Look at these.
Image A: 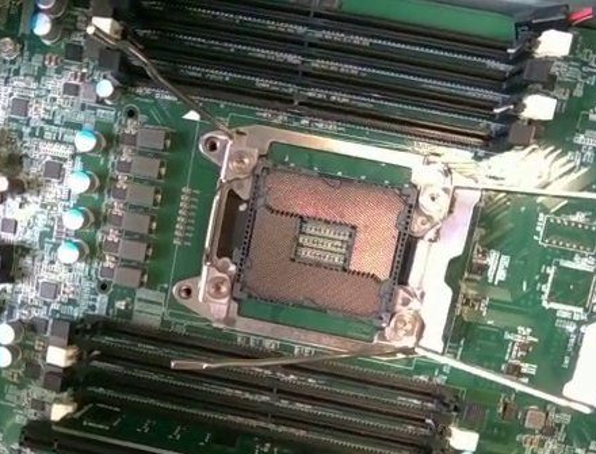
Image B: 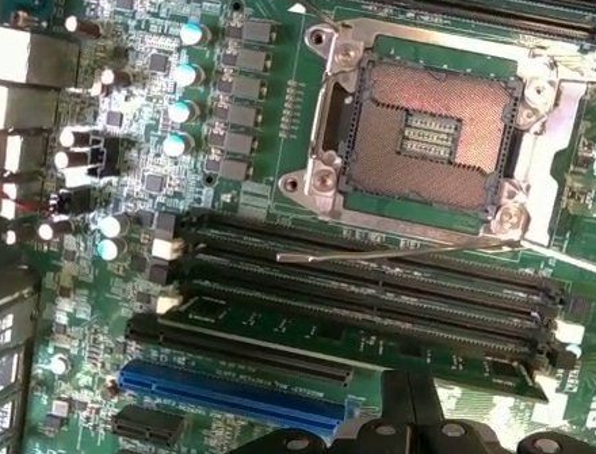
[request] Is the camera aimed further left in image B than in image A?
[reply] yes
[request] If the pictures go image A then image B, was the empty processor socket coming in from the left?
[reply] yes
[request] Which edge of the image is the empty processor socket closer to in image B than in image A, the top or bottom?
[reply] top
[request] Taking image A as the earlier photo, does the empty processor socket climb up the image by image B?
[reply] yes
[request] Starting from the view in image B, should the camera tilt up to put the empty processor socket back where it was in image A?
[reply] yes
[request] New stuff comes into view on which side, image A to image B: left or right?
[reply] left
